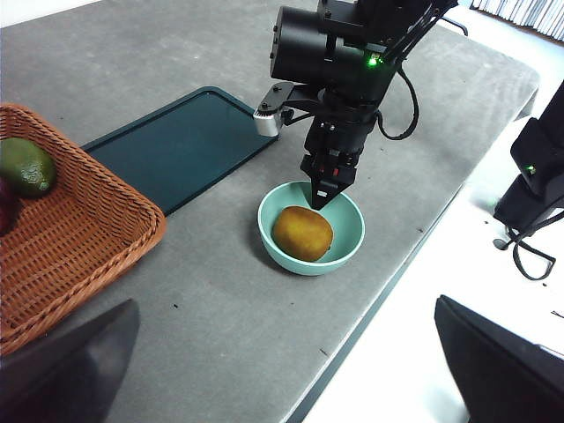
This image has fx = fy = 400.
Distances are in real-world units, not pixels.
Q: Please compute the straight-line distance between pixel (72, 305) and pixel (278, 177). No need to be exact. Write numbers in words.
A: three hundred one millimetres
Q: Tell which is farther away: pixel (283, 135) or pixel (195, 387).
A: pixel (283, 135)
Q: Give me the range from the camera to pixel (406, 267). No need to be exact. Write numbers in words.
A: four hundred ninety millimetres
Q: How far back from the lens is pixel (278, 177)? No need to be exact. Write numbers in words.
A: five hundred fifty-seven millimetres
